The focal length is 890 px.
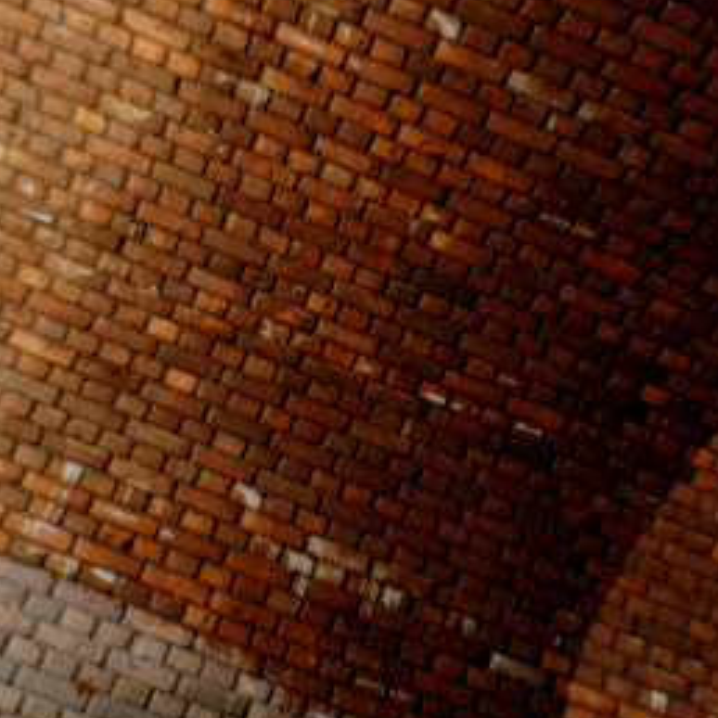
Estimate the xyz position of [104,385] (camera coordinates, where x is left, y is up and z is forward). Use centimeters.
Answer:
(115, -12, 391)

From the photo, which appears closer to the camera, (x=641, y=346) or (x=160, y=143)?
(x=160, y=143)

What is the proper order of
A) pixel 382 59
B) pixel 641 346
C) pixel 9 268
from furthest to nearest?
pixel 641 346 > pixel 9 268 > pixel 382 59

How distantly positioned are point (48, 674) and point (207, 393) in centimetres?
134

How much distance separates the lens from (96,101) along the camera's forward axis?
379 centimetres

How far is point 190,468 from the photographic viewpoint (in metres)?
3.92

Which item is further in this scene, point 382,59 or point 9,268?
point 9,268

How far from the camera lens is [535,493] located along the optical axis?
419 centimetres

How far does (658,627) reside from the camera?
422 centimetres

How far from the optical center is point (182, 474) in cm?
390

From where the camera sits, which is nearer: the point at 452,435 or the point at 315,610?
the point at 315,610

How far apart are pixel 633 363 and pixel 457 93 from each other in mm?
1465

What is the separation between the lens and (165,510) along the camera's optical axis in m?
3.85

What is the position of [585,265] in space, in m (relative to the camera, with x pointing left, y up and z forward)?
(-0.98, 0.41, 4.01)

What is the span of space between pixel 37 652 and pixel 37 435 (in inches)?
35.7

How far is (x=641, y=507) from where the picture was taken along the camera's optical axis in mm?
4259

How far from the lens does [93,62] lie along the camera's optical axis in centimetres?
373

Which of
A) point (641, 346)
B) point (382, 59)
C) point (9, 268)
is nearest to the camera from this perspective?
point (382, 59)

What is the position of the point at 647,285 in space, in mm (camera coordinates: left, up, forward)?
(-1247, 326, 4037)

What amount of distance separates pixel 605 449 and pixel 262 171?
202cm

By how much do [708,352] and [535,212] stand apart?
40.4 inches

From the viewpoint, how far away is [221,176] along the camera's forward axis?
12.8 feet

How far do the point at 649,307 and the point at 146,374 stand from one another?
227 cm
